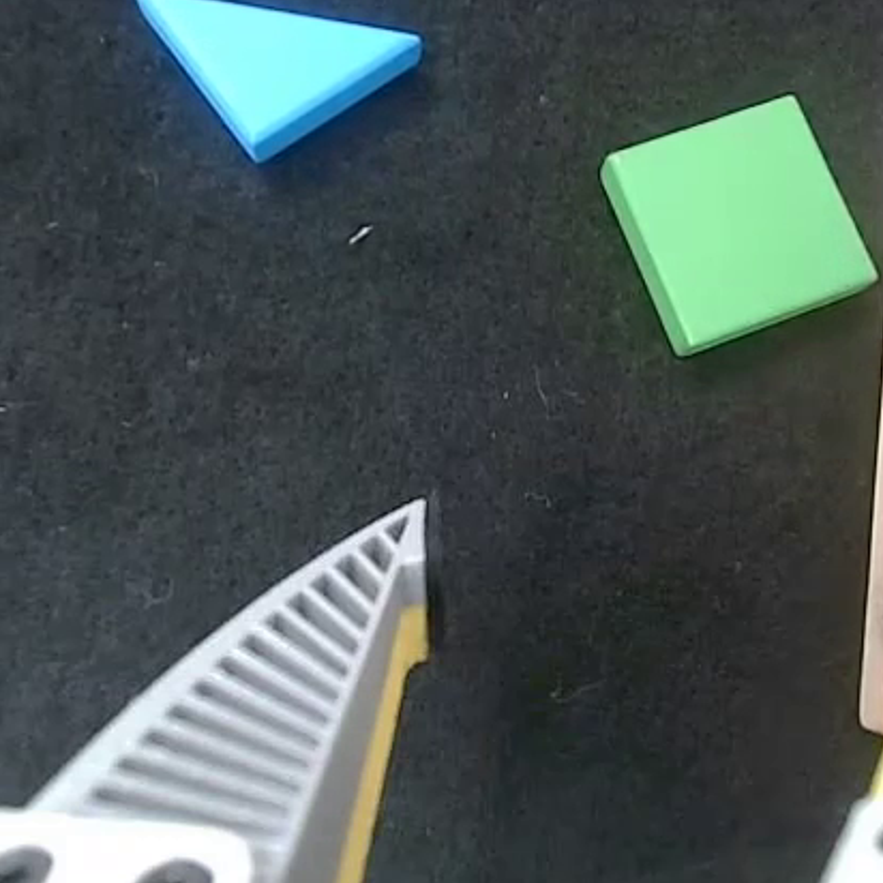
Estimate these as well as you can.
Edge to edge, the green square @ column 742, row 217 spans 0.036 meters.
distance from the green square @ column 742, row 217 to the light blue triangle @ column 281, row 61 is roughly 0.079 meters
